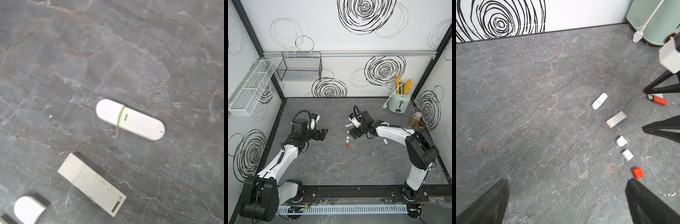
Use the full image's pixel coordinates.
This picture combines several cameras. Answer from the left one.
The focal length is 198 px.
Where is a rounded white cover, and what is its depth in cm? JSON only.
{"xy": [30, 209], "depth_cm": 15.2}
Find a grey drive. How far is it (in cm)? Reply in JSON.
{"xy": [92, 183], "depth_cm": 15.7}
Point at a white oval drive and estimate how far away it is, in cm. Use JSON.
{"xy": [130, 119], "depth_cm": 16.7}
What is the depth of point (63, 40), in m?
0.186
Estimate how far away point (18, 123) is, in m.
0.172
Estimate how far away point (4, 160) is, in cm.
16.6
